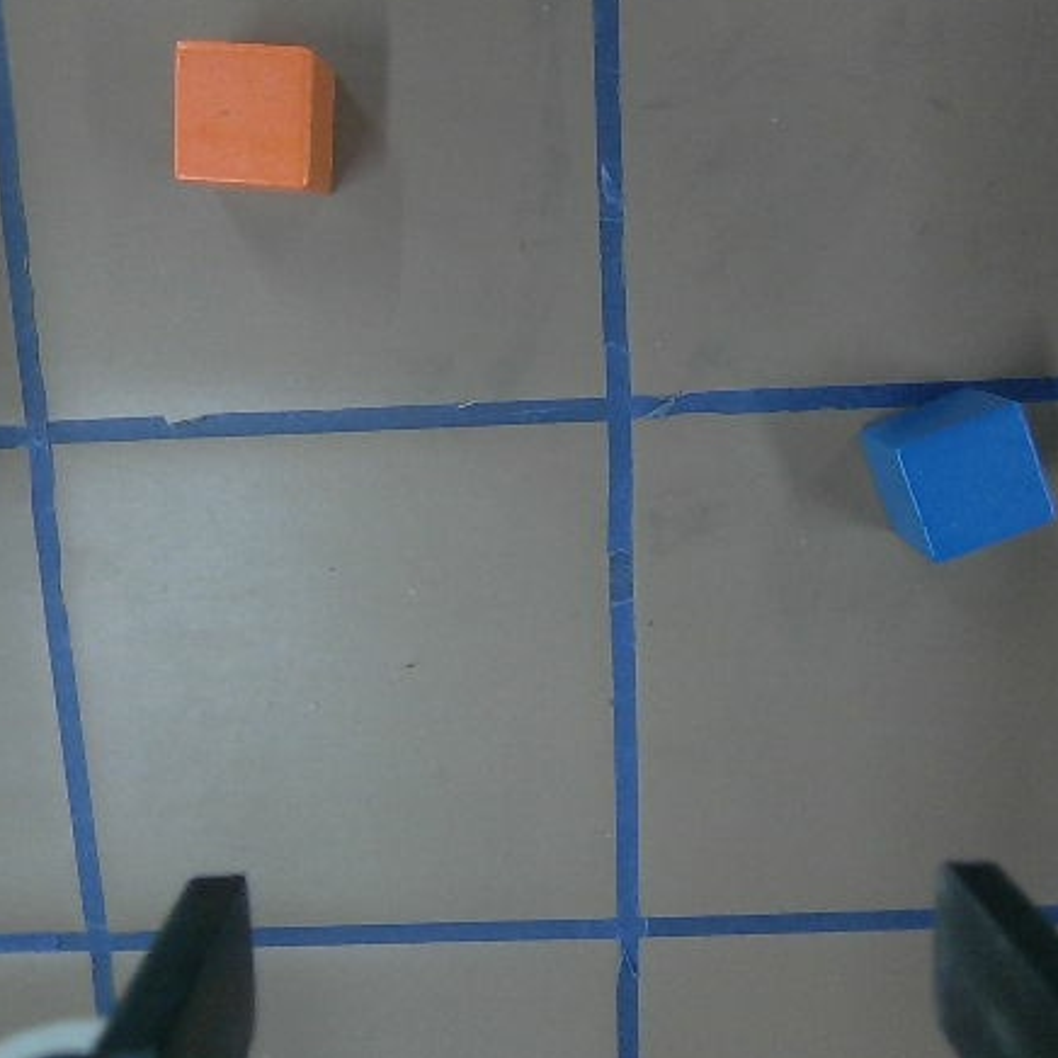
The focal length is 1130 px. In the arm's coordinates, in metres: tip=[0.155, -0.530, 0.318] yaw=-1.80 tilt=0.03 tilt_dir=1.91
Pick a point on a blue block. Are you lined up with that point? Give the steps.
Blue block: at (952, 462)
Spot straight below the gripper: (551, 528)
Offset right in the image ≈ 0.148 m
Offset up in the image ≈ 0.030 m
Image right, in the arm's axes = (cos(yaw), sin(yaw)) = (cos(-1.80), sin(-1.80)) = (-0.227, -0.974)
Image up, in the arm's axes = (-sin(yaw), cos(yaw)) = (0.974, -0.227)
Move = offset right · image right + offset up · image up = 0.148 · (-0.227, -0.974) + 0.030 · (0.974, -0.227) = (-0.004, -0.151) m
New position = tip + move = (0.155, -0.530) + (-0.004, -0.151) = (0.151, -0.681) m
Distance to move = √((-0.004)² + (-0.151)²) = 0.151 m
Lined up (within 0.02 m)? 0.151 ≥ 0.02, so no
